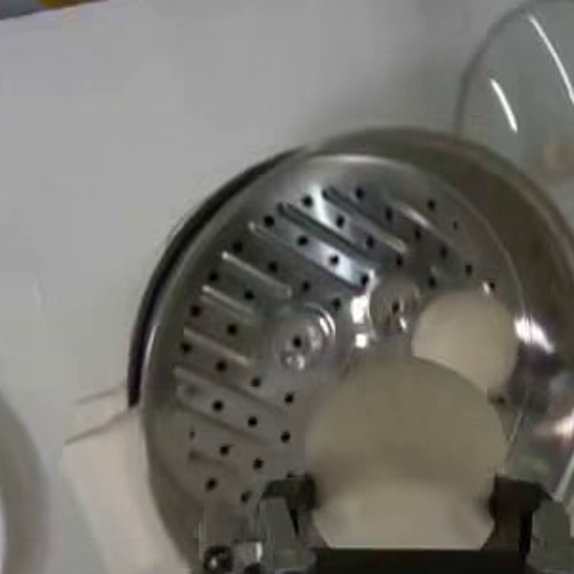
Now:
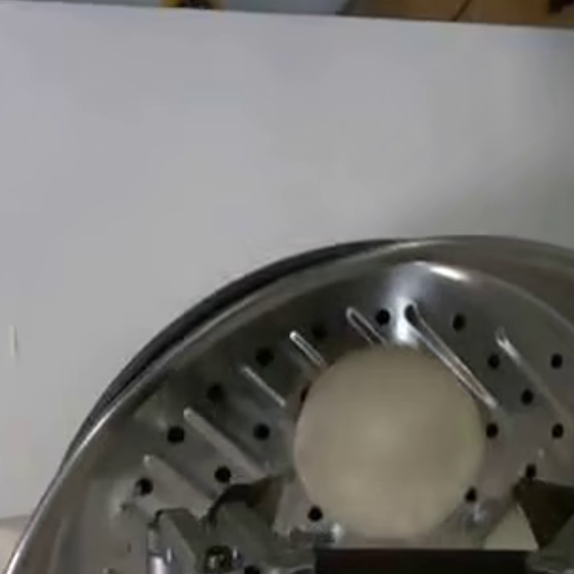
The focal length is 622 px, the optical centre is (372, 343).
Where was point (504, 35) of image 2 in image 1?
out of view
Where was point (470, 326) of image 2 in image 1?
[367, 194]
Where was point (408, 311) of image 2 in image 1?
[323, 192]
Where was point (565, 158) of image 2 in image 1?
[419, 47]
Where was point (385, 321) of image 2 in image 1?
[309, 203]
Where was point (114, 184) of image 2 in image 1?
[75, 151]
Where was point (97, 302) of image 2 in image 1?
[90, 245]
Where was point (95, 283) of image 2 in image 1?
[84, 231]
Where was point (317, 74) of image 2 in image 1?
[207, 24]
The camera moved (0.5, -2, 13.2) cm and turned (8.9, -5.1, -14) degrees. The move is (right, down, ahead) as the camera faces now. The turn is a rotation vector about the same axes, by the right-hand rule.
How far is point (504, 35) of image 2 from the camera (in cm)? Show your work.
Match in image 1: out of view, so can't triangulate
Estimated depth ≈ 42.7 cm
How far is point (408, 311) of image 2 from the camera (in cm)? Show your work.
Match in image 1: (323, 192)
Lens distortion: small
Without the rotation = (323, 192) rotated by (-8.9, 5.1, 14) degrees = (404, 290)
Disparity in y = 290 − 311 = -21 px
Pixels from centre = 290 − 343 = -53 px
Depth = (focal length × move down − pixels from centre × move ahead) ÷ disparity = (622 × (-2) − (-53) × 13.2) ÷ (-21) = (-1244 − (-699.6)) ÷ (-21) = -544.4 ÷ (-21) = 25.9 cm
